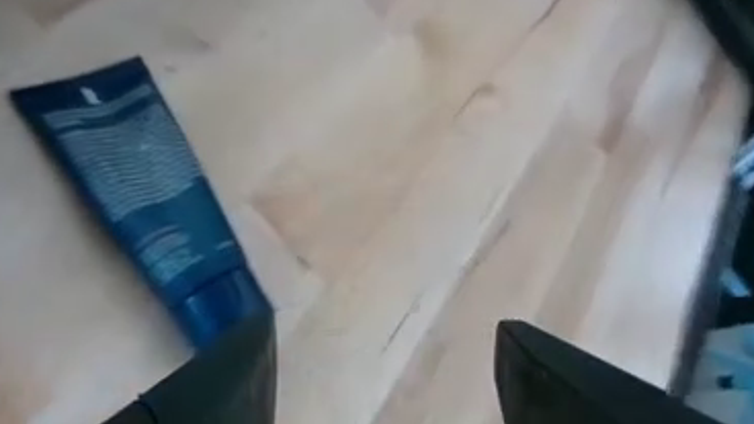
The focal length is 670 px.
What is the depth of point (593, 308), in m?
0.354
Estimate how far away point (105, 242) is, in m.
0.213
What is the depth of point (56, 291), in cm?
20.1
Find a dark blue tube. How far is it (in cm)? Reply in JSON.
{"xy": [97, 113], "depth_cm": 21.5}
